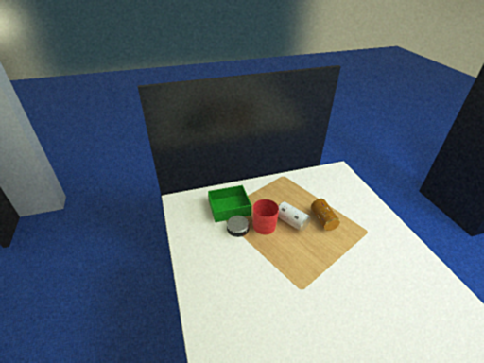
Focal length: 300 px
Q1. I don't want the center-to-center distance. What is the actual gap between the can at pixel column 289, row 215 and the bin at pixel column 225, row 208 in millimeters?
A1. 93 millimeters

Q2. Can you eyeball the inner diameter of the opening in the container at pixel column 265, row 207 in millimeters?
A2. 94 millimeters

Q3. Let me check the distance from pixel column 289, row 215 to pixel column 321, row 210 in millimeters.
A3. 128 millimeters

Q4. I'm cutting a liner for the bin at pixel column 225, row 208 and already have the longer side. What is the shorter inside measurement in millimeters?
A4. 122 millimeters

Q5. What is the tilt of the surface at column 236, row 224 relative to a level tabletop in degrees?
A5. 0°

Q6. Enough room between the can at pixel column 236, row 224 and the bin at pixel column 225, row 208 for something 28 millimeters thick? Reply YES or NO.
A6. NO

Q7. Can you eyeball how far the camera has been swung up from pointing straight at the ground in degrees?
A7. 51°

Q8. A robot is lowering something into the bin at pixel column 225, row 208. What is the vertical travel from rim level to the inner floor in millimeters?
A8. 52 millimeters

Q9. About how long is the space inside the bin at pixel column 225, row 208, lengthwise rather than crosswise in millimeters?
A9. 142 millimeters

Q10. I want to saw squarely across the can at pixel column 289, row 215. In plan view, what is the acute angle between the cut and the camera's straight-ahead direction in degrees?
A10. 43°

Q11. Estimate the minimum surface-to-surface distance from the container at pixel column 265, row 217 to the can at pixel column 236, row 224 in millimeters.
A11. 15 millimeters

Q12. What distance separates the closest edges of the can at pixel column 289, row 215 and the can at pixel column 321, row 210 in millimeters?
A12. 35 millimeters

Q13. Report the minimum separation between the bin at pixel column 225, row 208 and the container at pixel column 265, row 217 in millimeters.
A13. 28 millimeters

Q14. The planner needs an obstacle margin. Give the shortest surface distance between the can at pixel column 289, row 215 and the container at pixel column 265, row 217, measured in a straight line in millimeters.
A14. 13 millimeters

